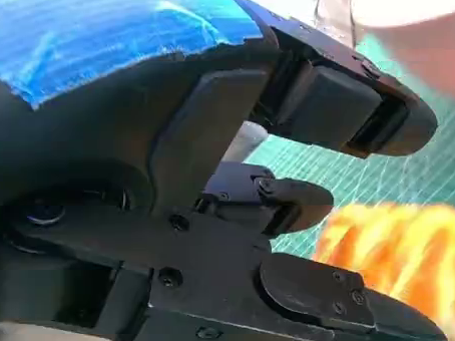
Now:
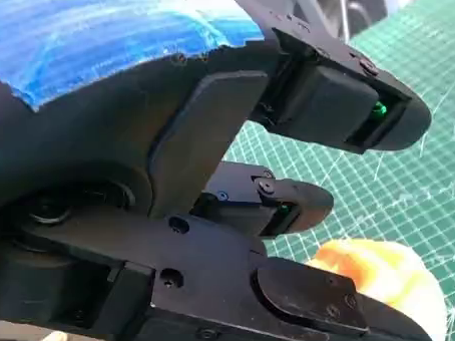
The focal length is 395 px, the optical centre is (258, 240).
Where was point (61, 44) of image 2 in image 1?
moved
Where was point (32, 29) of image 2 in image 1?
moved
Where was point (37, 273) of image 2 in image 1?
on the gripper
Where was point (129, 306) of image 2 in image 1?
on the gripper
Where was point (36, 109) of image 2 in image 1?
on the gripper
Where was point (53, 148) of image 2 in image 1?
on the gripper
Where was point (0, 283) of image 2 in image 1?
on the gripper
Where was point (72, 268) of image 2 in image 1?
on the gripper
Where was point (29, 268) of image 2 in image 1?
on the gripper
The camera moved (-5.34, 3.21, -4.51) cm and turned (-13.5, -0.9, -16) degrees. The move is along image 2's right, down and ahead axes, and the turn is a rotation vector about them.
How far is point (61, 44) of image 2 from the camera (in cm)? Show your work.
Same point in image 1: it moved, so can't triangulate
Depth ≈ 5.3 cm
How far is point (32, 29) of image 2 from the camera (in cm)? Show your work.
Same point in image 1: it moved, so can't triangulate
Depth ≈ 5.2 cm
